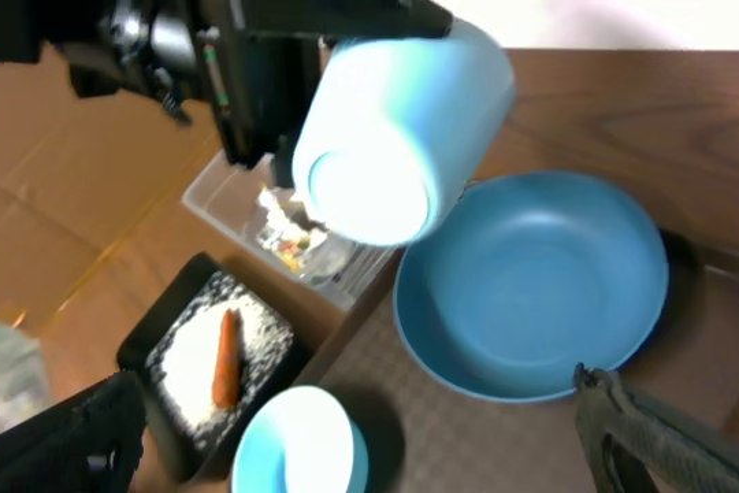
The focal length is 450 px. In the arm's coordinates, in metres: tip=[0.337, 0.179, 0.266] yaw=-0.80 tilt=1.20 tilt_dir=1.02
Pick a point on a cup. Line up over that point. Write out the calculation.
Cup: at (394, 130)
Spot straight below the gripper: below the image
Error right in the image ~ 0.016 m
Error up in the image ~ 0.087 m
Image right, in the arm's axes = (cos(yaw), sin(yaw)) = (cos(-0.80), sin(-0.80)) = (0.697, -0.717)
Image up, in the arm's axes = (-sin(yaw), cos(yaw)) = (0.717, 0.697)
Move = error right * image right + error up * image up = 0.016 * (0.697, -0.717) + 0.087 * (0.717, 0.697) = (0.074, 0.049) m
Target = tip + move = (0.337, 0.179) + (0.074, 0.049) = (0.411, 0.228) m
Distance to move = sqrt(0.074**2 + 0.049**2) = 0.089 m
Lined up to begin with (within 0.02 m)? 0.089 >= 0.02, so no
